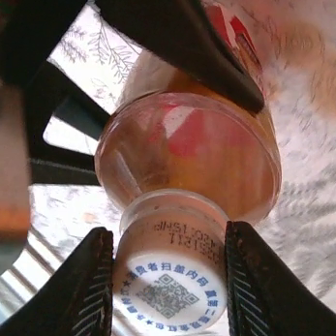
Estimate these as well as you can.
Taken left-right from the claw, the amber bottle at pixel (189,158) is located 0.7 cm to the right.
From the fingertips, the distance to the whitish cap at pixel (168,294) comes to 1.4 cm.
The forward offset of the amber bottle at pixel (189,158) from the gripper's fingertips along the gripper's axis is 3.2 cm.
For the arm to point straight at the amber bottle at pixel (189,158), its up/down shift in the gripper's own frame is 0.5 cm up.
